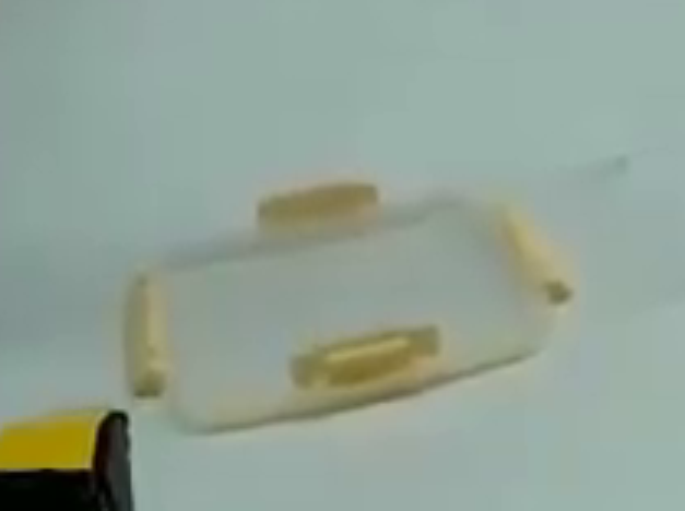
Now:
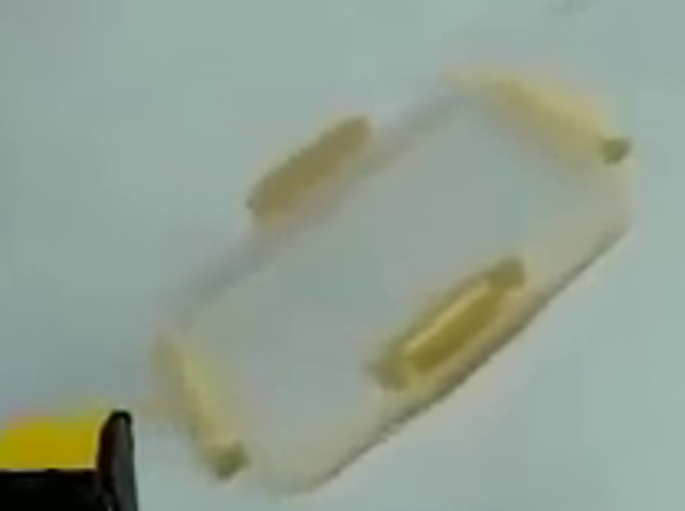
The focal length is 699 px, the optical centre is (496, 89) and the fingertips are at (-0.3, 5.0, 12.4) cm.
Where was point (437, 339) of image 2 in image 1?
[352, 362]
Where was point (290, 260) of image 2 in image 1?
[267, 264]
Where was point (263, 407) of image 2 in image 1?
[196, 359]
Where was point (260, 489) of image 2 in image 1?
[168, 418]
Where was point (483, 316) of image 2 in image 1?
[395, 363]
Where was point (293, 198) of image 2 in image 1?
[293, 220]
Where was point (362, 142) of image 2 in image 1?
[365, 204]
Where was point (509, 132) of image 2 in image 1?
[481, 245]
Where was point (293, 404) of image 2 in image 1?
[221, 366]
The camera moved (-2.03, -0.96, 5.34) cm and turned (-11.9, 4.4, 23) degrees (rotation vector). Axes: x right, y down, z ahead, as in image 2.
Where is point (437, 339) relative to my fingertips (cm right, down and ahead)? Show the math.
Match in image 1: (352, 362)
Lens distortion: too large to triangulate
Estimated depth ~ 21.1 cm
Right of the camera ~ -1.9 cm
Down from the camera ~ 7.9 cm
From the fingertips = (right, down, depth) - fingertips = (-1.9, 7.9, 21.1) - (-0.3, 5.0, 12.4) = (-1.6, 2.9, 8.7) cm
Would closing now pinch that exact spot? no
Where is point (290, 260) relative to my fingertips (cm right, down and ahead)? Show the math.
Match in image 1: (267, 264)
Lens distortion: too large to triangulate
Estimated depth ~ 27.6 cm
Right of the camera ~ -8.6 cm
Down from the camera ~ 7.1 cm
From the fingertips = (right, down, depth) - fingertips = (-8.6, 7.1, 27.6) - (-0.3, 5.0, 12.4) = (-8.3, 2.1, 15.2) cm
Would closing now pinch that exact spot? no
